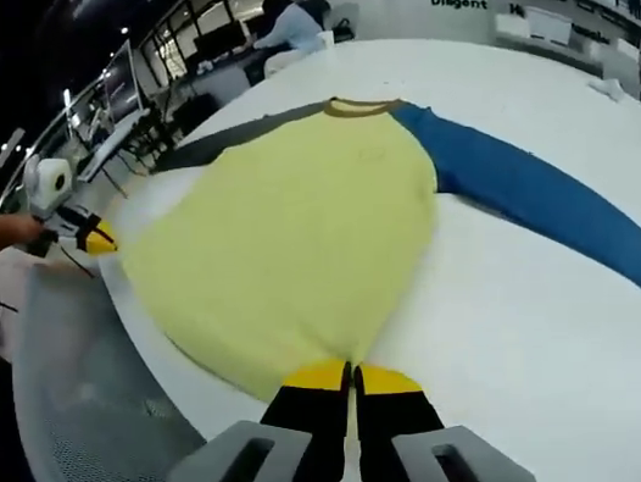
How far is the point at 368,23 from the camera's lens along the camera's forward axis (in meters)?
1.844

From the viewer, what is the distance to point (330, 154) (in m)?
0.315

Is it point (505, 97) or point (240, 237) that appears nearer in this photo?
point (240, 237)

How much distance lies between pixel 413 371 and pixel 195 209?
0.330 m

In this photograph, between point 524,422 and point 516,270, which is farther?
point 516,270

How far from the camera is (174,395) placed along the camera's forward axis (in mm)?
180

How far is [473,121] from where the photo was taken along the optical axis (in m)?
0.291

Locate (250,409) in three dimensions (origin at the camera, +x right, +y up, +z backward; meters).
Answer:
(-0.056, -0.125, -0.159)

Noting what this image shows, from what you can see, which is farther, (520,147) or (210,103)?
(210,103)

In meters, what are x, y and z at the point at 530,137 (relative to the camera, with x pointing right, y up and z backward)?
(0.281, 0.146, -0.244)

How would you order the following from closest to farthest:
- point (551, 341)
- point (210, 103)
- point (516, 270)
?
point (551, 341) < point (516, 270) < point (210, 103)

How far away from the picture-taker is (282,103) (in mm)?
507

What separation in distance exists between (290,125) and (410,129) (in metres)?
0.204

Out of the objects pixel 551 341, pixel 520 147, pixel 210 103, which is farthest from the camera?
pixel 210 103

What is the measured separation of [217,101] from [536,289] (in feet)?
8.892

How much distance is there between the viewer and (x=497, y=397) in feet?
0.373

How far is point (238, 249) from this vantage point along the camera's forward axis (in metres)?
0.257

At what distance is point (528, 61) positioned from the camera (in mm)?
447

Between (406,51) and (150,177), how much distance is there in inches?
31.25

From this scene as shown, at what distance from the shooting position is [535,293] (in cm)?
14.3

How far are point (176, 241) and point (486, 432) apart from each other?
377 millimetres

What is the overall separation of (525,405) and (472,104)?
416 millimetres

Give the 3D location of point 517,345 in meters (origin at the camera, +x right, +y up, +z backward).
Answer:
(0.133, -0.073, -0.128)
